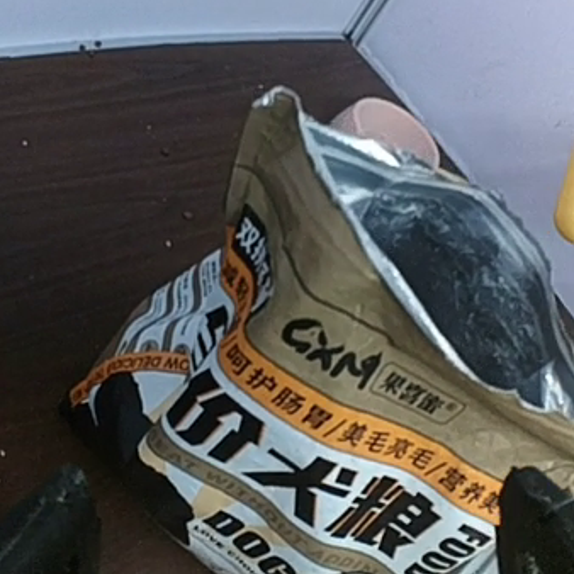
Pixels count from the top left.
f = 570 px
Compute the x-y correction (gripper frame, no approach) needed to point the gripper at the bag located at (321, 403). It's 0.3in to the right and 2.4in down in the gripper's frame.
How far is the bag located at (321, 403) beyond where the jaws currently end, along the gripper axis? 3.6in in the pointing direction.
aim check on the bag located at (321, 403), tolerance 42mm No.
